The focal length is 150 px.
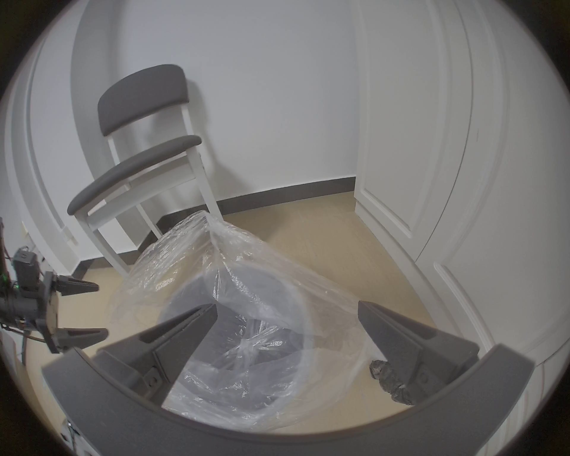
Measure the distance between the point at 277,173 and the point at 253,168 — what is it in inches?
4.83

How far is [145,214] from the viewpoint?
1.815ft

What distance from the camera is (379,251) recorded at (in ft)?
1.70

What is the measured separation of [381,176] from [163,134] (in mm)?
923

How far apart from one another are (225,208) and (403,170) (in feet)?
2.67

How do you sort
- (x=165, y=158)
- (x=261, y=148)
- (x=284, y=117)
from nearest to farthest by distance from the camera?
(x=165, y=158)
(x=284, y=117)
(x=261, y=148)

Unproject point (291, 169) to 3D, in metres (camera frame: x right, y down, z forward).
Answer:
(0.031, -0.302, 0.760)

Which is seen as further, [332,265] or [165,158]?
[332,265]

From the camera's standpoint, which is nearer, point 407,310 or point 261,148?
point 407,310

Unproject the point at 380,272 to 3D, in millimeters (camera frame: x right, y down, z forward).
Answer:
(312, 142, 451)

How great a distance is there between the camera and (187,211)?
79.0 cm

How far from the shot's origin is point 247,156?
68.5 centimetres

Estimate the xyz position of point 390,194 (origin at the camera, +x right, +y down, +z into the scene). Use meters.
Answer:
(0.328, -0.109, 0.418)

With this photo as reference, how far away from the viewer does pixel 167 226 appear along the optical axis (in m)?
0.81

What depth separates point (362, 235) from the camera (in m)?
0.59

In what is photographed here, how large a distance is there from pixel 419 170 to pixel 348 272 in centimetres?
36.1

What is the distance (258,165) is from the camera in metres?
0.72

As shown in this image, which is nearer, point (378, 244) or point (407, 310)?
point (407, 310)

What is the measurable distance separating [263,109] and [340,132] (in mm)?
386

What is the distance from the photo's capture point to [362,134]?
0.47 meters

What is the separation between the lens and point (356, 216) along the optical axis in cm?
68.8

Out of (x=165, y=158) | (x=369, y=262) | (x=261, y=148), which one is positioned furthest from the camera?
(x=261, y=148)

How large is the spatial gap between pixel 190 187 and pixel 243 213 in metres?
0.32
